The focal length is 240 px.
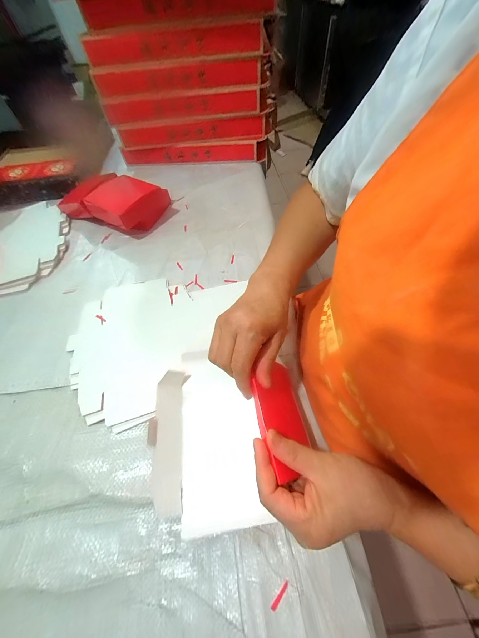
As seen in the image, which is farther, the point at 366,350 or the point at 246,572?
the point at 246,572

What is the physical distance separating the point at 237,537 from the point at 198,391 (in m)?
0.179

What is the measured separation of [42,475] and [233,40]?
3.147ft

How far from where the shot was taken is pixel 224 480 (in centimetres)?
30.8

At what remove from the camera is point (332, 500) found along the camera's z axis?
0.198 metres

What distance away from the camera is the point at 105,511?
0.297 metres

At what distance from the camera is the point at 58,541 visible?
284 mm

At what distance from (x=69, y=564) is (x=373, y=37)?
70.08 inches

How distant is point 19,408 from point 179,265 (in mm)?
365

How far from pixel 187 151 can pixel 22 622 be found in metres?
0.962

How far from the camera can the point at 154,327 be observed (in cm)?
43.6

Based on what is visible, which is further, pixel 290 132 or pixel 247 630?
pixel 290 132

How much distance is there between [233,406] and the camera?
1.222ft

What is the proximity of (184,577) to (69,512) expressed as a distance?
15.8 cm

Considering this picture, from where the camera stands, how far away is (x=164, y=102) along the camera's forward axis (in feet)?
2.079

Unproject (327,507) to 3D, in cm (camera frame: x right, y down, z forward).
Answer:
(7.1, 15.2, 19.7)

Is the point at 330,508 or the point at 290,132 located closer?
the point at 330,508

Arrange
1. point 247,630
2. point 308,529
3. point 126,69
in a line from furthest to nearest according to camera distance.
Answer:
point 126,69, point 247,630, point 308,529

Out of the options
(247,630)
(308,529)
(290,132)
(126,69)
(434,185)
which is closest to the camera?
(434,185)

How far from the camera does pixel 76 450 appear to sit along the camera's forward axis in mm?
334

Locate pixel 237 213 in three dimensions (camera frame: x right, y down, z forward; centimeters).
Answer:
(-0.6, -26.8, 62.3)

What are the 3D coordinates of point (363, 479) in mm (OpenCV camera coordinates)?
(107, 139, 210)

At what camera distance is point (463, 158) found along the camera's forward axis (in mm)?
135
